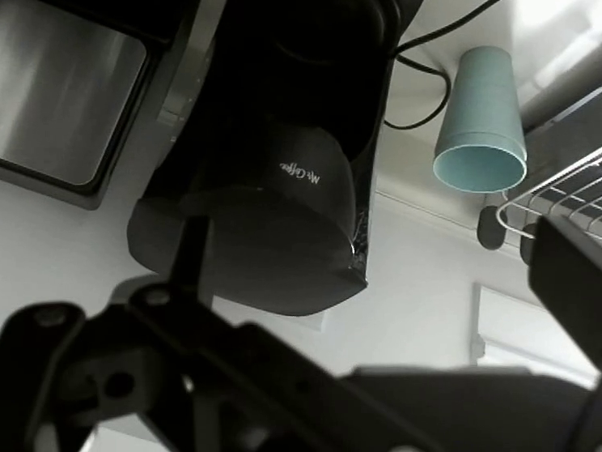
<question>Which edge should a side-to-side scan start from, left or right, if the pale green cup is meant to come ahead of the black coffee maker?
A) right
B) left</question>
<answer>A) right</answer>
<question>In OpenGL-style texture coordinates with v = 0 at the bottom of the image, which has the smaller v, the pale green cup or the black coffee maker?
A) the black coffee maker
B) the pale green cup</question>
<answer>A) the black coffee maker</answer>
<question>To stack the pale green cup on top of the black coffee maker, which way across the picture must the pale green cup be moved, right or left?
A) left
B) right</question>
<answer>A) left</answer>
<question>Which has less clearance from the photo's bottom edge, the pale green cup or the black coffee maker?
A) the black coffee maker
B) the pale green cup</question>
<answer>A) the black coffee maker</answer>
